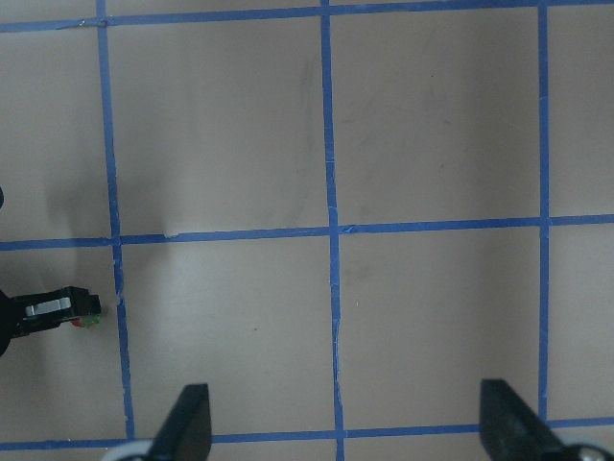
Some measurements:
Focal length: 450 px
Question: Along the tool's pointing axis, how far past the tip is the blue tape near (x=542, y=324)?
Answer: around 34.6 centimeters

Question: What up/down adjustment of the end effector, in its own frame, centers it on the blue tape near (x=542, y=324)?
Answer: down 8.4 centimeters

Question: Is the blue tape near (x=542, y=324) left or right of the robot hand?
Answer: right

